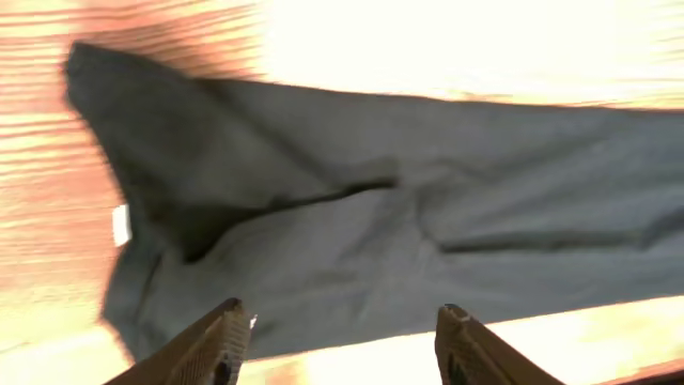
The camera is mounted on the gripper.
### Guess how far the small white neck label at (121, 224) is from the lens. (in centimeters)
~23.5 centimeters

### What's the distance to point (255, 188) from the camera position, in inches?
~9.5 inches

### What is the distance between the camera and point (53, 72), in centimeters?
~19.4 centimeters

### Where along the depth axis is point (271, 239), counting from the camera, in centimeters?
~25.9 centimeters

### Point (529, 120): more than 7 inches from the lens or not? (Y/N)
Y

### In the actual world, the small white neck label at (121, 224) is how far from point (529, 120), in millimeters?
~300 millimeters

